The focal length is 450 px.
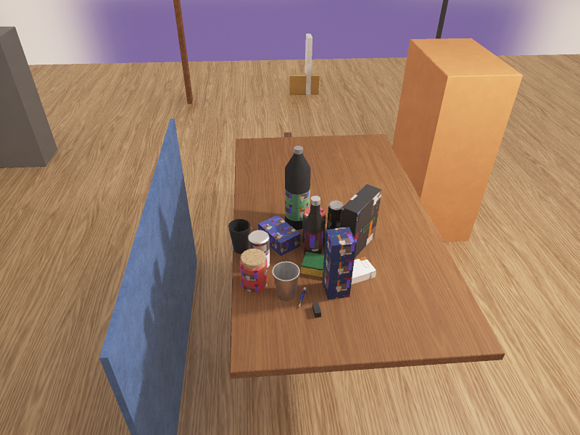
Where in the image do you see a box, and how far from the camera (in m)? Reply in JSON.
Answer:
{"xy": [280, 235], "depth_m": 1.511}

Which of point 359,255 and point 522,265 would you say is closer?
point 359,255

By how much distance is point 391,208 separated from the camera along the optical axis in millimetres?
1736

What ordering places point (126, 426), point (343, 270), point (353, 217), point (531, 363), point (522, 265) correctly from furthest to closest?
1. point (522, 265)
2. point (531, 363)
3. point (126, 426)
4. point (353, 217)
5. point (343, 270)

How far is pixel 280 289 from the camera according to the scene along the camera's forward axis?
1.319 meters

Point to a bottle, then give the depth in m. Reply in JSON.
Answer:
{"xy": [296, 188], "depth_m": 1.519}

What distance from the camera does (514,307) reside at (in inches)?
94.26

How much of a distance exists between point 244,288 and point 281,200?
49.7 centimetres

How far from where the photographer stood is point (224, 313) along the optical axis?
234.3 centimetres

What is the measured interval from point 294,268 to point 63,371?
1.393 m

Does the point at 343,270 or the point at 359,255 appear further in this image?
the point at 359,255

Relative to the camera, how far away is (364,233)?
4.903ft

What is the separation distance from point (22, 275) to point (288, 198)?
1857 millimetres

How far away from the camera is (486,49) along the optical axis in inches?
98.06

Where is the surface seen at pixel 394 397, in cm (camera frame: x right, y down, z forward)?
(45.8, 79.3, 197.3)

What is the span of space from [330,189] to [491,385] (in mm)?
1160

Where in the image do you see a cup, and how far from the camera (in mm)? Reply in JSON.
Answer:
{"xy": [286, 286], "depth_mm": 1304}

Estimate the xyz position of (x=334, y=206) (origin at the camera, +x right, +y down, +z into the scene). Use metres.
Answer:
(0.151, -0.036, 1.513)

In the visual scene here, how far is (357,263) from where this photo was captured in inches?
56.90

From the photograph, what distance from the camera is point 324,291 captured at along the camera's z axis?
54.66 inches

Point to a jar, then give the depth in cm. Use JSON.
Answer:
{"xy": [254, 270], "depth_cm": 132.0}
